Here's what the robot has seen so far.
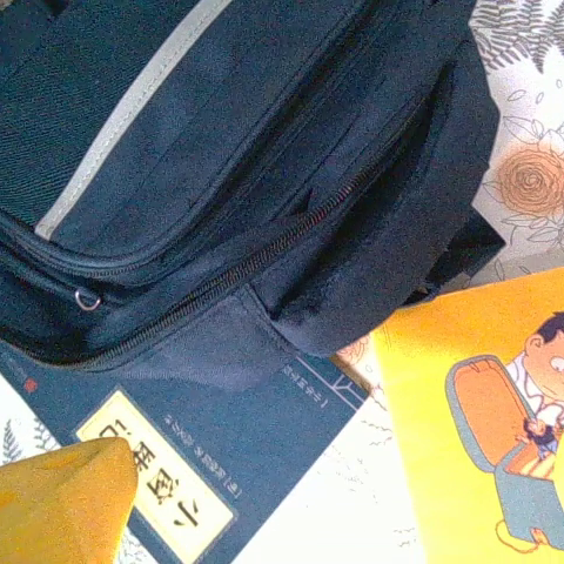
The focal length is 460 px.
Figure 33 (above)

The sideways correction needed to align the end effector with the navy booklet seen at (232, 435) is 55 mm left.
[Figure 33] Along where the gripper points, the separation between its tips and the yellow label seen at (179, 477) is 97 mm.
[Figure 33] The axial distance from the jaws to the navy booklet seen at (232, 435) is 109 mm.
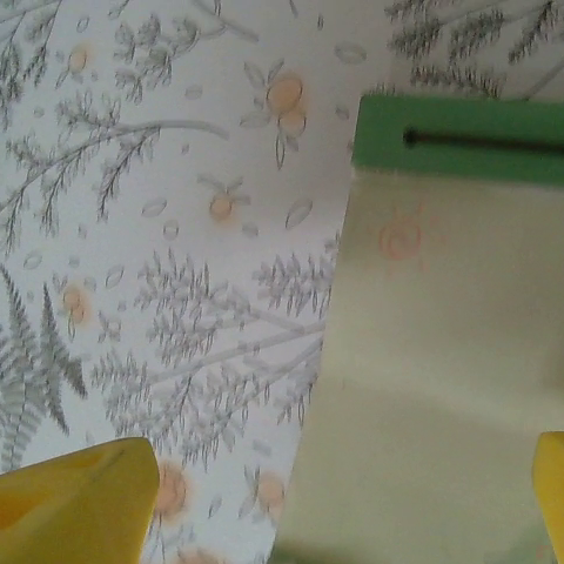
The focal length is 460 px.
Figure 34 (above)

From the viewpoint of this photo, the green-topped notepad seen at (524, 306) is 110 mm away.
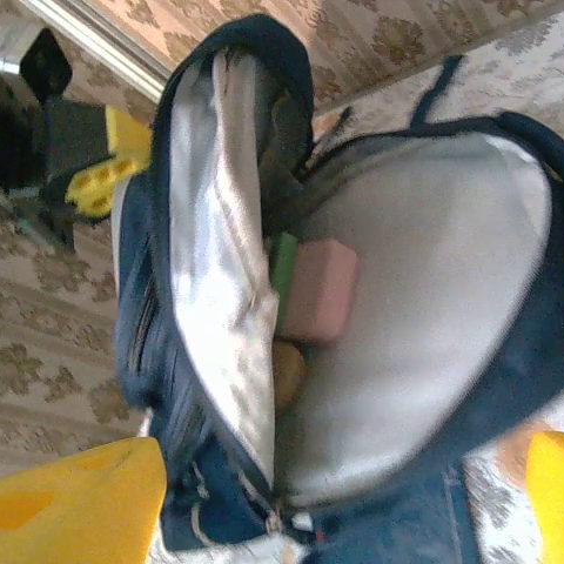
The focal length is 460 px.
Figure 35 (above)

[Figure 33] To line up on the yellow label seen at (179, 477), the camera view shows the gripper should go down.
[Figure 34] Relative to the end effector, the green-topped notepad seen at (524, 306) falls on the right.
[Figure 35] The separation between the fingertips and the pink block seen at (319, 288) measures 226 mm.
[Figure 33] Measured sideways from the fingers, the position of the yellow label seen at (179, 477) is 81 mm left.
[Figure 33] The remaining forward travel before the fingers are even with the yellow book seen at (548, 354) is 116 mm.
